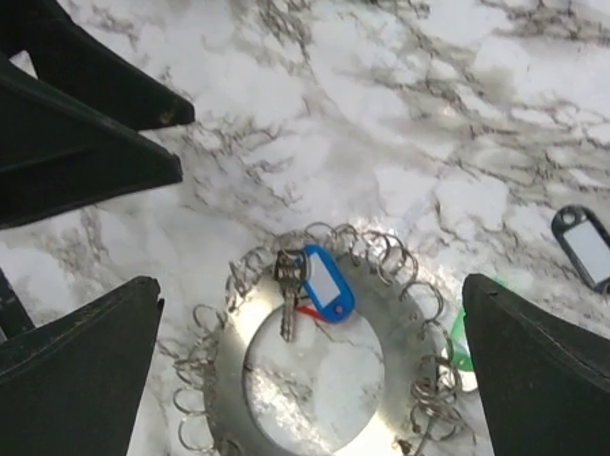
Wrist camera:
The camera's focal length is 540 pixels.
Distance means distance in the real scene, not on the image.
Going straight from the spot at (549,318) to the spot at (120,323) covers 9.3 cm.
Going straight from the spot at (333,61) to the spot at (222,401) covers 23.9 cm.
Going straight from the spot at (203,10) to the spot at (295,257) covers 27.1 cm.
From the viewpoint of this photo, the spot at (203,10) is 46.8 cm away.
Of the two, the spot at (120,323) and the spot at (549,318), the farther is the spot at (120,323).
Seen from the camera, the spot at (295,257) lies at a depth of 31.5 cm.
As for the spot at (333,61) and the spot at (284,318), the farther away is the spot at (333,61).
